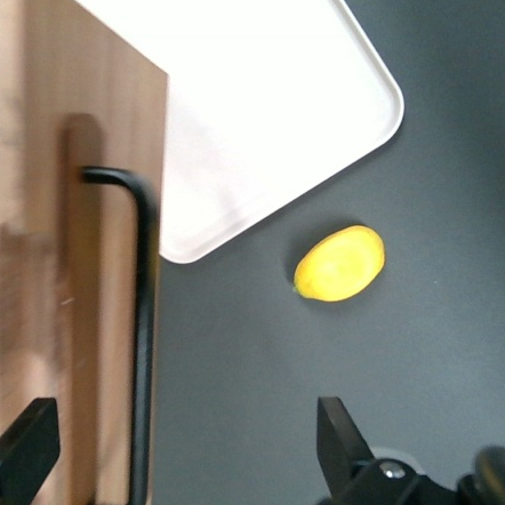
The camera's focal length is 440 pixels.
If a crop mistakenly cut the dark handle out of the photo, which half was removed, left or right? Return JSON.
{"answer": "left"}
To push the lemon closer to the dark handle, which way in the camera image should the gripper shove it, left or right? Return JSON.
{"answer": "left"}
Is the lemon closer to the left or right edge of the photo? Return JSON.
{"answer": "right"}
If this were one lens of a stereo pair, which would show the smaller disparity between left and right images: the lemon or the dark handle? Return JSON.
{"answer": "the lemon"}
